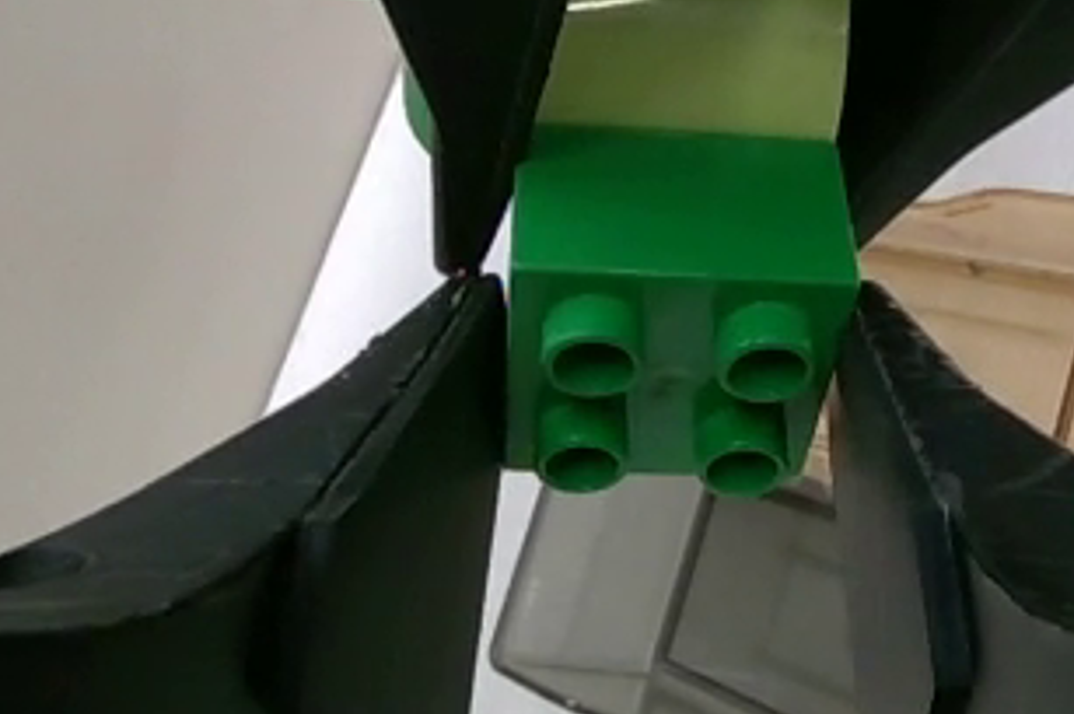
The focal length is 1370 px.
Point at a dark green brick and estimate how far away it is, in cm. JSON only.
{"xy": [676, 341], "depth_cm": 12.9}
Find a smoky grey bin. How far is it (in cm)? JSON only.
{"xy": [708, 645], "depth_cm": 42.3}
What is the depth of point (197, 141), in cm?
59.0
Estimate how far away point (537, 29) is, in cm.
11.6
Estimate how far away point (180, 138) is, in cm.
58.4
